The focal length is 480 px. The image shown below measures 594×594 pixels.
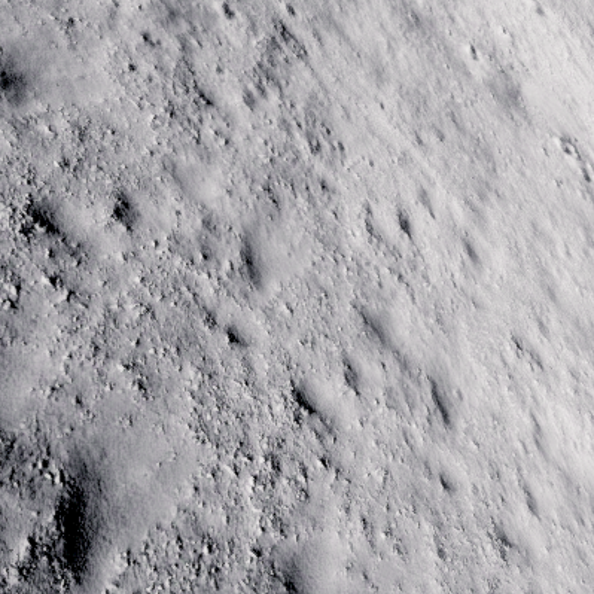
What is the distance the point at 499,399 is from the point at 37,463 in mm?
7731

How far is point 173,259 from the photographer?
270 inches

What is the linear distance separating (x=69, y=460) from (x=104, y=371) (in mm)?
1001

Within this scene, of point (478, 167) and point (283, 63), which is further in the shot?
point (478, 167)

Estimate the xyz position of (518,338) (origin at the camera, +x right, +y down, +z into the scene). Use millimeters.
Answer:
(4958, 923, 10286)

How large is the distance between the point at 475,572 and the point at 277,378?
419cm

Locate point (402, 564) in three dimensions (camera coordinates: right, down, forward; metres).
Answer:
(1.46, 3.64, 6.52)

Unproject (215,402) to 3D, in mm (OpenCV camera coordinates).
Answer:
(-1017, 1335, 6204)

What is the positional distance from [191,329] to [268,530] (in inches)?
105

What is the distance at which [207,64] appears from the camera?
9298 mm

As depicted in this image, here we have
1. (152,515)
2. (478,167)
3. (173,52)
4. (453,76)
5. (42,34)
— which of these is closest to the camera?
(152,515)

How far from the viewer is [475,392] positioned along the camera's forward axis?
888cm

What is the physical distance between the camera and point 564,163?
1504cm

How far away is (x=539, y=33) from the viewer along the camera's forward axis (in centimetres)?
2013

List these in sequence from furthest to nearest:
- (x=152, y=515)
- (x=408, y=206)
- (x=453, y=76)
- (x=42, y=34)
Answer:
1. (x=453, y=76)
2. (x=408, y=206)
3. (x=42, y=34)
4. (x=152, y=515)

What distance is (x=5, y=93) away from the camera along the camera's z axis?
6.57 meters

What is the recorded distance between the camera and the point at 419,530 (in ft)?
22.6

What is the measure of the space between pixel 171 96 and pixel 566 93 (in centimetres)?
1685

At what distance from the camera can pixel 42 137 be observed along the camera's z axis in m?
6.58

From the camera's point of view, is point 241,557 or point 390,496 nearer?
point 241,557

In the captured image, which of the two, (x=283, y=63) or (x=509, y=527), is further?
(x=283, y=63)

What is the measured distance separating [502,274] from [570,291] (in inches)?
96.8

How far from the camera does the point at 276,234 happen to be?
8.14 meters
